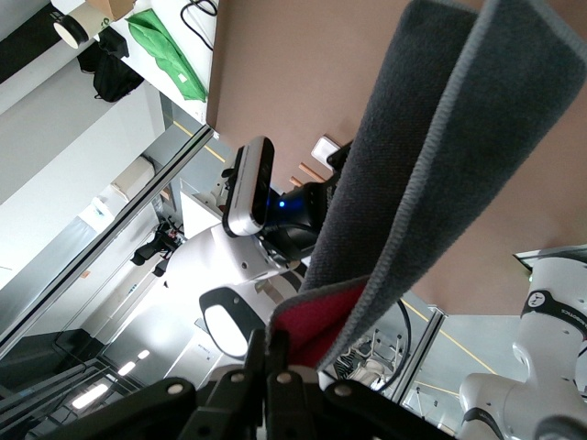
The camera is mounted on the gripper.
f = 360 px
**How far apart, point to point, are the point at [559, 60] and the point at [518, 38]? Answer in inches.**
0.8 inches

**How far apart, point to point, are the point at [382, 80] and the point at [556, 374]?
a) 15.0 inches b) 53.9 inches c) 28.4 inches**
c)

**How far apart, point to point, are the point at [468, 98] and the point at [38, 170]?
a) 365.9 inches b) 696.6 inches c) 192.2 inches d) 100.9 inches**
d)

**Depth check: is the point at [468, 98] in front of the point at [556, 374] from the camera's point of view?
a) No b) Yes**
b)

